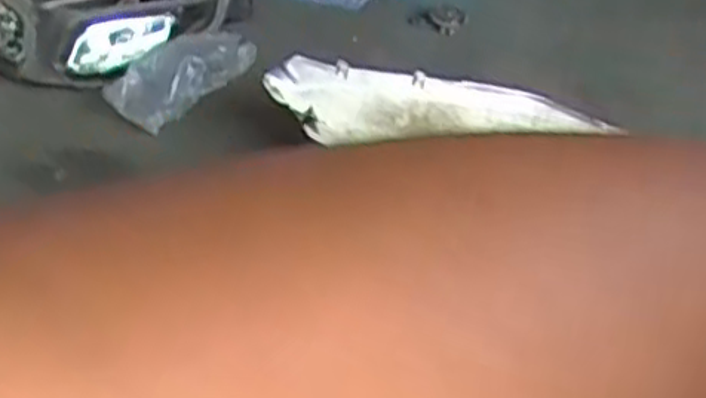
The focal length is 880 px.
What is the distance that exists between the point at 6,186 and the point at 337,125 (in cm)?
40.6

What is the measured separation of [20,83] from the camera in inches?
49.19

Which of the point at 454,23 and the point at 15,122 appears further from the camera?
the point at 454,23

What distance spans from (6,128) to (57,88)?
0.614 feet

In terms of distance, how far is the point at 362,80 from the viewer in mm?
1105

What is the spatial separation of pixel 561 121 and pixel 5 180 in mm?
722

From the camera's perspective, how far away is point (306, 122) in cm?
107.7

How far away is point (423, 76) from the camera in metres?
1.140

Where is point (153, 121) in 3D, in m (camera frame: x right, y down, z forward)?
(-0.265, -0.103, 1.172)

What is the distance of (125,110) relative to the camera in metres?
1.193

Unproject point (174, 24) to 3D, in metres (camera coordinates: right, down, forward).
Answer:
(-0.269, -0.262, 1.335)

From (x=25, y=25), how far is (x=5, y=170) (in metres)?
0.290

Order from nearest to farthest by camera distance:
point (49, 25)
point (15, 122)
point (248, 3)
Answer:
point (15, 122) → point (49, 25) → point (248, 3)

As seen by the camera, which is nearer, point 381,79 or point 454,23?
point 381,79

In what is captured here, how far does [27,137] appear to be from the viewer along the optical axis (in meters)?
1.087

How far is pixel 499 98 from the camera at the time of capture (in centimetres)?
113.8

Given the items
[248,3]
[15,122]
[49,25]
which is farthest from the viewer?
[248,3]

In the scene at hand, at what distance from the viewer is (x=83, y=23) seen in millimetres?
1249

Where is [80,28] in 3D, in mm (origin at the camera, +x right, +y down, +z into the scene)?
(-383, -239, 1246)

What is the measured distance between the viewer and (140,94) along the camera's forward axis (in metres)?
1.190

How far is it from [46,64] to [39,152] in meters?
0.213

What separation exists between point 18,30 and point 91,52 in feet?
0.351
